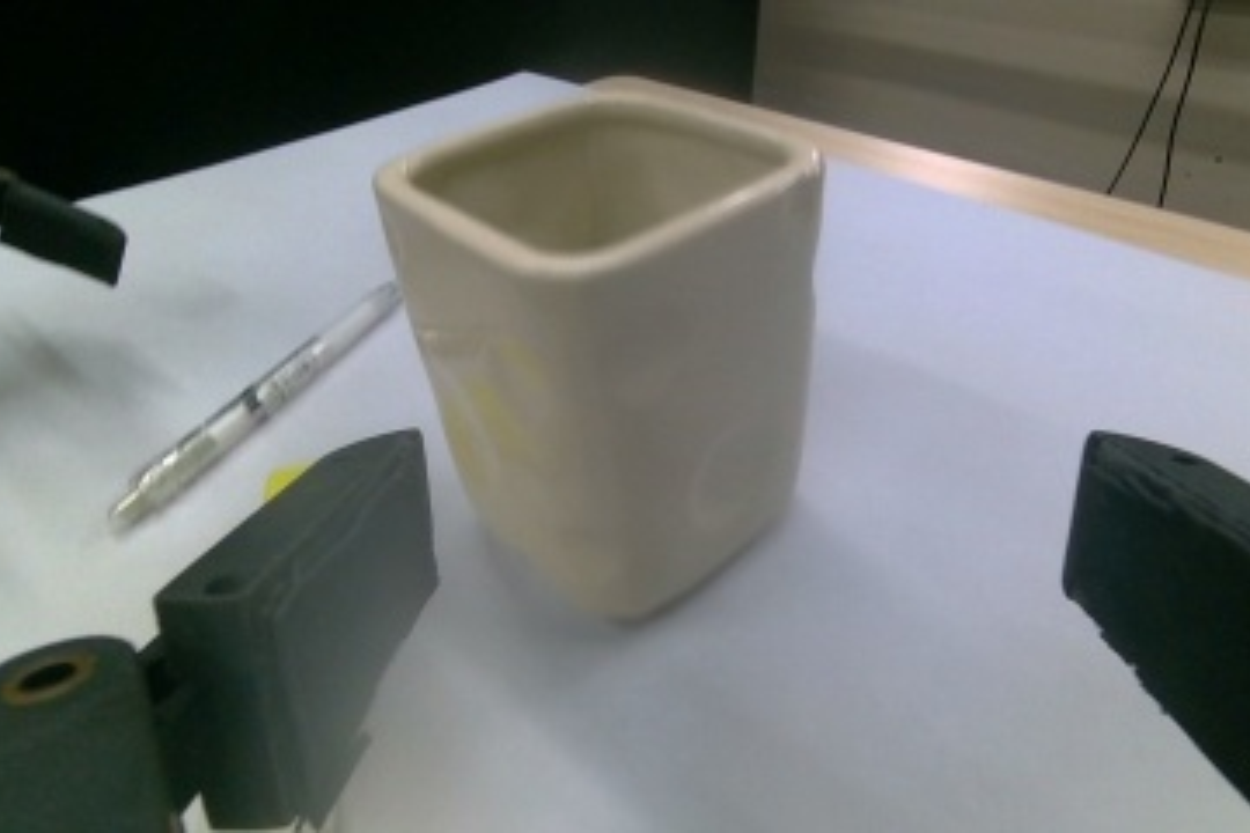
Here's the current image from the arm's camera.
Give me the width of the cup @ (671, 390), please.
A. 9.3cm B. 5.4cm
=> A
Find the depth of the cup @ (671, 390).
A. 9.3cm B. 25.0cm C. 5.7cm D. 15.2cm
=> D
